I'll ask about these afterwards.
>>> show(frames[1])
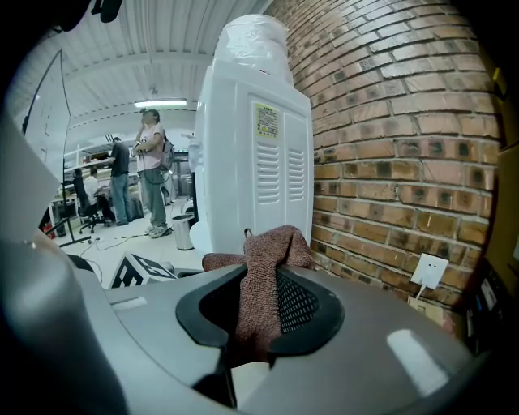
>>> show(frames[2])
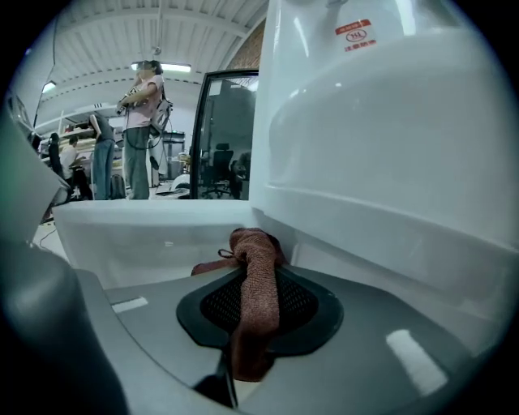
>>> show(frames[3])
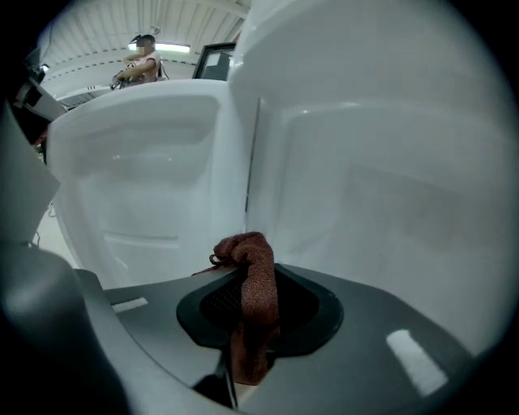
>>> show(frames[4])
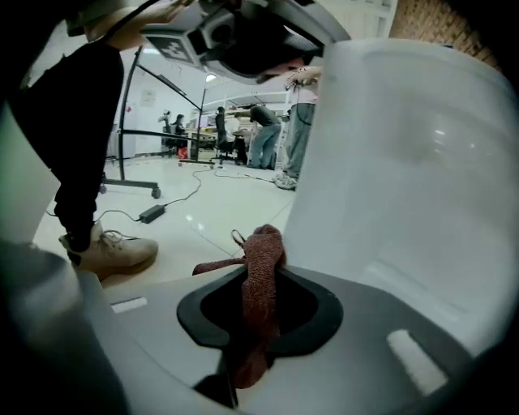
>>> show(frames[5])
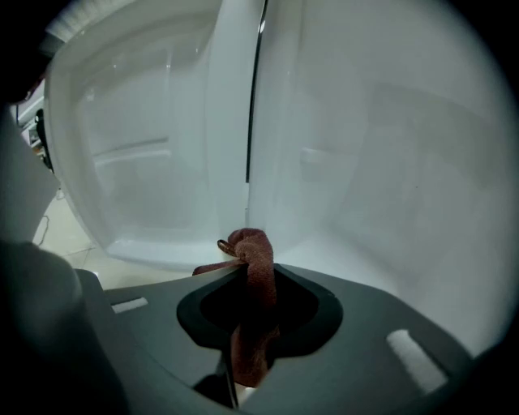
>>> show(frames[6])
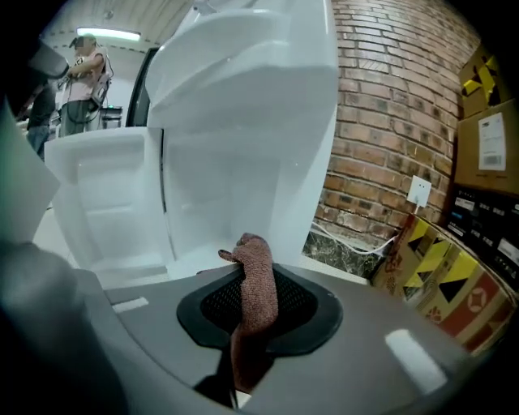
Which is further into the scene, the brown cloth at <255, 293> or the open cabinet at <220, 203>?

the open cabinet

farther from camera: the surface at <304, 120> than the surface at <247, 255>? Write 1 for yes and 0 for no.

1

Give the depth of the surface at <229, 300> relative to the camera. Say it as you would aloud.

seven centimetres

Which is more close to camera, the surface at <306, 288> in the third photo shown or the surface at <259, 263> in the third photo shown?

the surface at <306, 288> in the third photo shown

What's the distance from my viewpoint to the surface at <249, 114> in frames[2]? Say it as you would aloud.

fifty-five centimetres

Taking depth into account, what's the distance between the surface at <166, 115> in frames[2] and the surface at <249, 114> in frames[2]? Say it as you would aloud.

one hundred five centimetres

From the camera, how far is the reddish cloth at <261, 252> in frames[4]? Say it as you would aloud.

ten centimetres

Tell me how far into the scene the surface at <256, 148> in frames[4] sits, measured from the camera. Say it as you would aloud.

two hundred twenty-four centimetres

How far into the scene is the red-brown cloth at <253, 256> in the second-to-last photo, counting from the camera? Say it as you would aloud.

ten centimetres

